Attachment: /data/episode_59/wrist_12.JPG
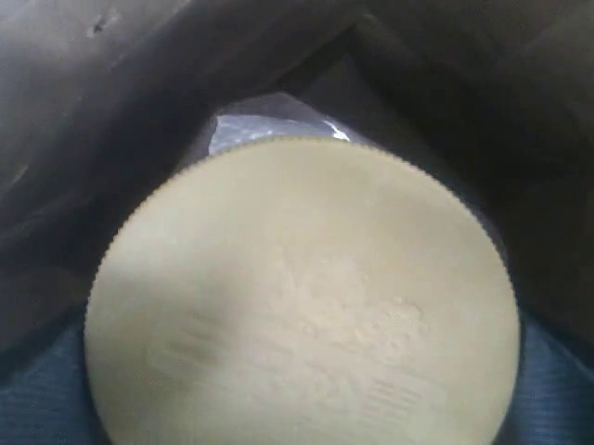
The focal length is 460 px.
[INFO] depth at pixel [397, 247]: 3 in
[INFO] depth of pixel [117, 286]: 3 in
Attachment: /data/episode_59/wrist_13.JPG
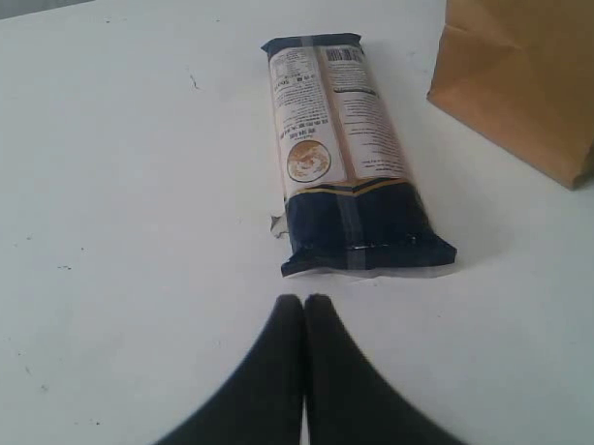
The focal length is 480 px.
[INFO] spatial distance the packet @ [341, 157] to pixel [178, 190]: 5 in
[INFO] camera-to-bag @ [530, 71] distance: 13 in
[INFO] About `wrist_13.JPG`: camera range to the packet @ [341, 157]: 12 in
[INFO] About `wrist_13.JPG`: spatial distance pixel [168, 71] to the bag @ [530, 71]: 13 in
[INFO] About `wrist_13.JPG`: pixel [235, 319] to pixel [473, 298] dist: 5 in
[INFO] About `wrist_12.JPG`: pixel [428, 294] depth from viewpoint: 3 in
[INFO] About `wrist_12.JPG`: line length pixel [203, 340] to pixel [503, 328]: 2 in
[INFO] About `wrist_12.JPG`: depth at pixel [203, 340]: 3 in
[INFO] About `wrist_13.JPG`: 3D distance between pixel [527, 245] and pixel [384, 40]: 11 in
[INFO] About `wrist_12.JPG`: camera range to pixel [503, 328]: 3 in
